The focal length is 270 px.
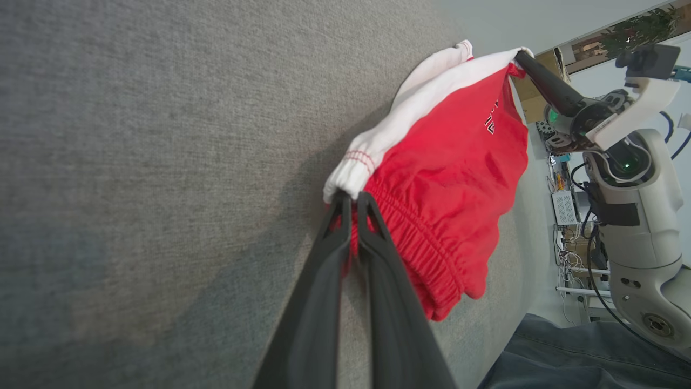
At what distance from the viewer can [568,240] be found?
2.265 metres

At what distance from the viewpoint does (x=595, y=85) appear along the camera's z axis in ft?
8.258

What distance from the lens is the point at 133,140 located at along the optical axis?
2.87 inches

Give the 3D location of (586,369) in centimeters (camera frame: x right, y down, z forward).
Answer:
(51.4, 39.0, 52.3)

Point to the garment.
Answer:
(459, 179)

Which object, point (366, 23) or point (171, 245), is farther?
point (366, 23)

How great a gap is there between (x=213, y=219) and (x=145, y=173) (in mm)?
23

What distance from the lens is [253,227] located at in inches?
3.70

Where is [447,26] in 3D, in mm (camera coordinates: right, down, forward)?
(115, -180, 291)

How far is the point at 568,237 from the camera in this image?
2270 millimetres

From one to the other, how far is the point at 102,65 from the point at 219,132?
3.5 cm

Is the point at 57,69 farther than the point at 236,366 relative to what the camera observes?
No

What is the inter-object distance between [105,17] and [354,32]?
11.9 cm

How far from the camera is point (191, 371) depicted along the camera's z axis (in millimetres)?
75

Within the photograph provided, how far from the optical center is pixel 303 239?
109mm

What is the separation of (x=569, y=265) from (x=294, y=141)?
2926 millimetres

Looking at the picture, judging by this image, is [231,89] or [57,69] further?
[231,89]

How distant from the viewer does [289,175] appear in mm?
107
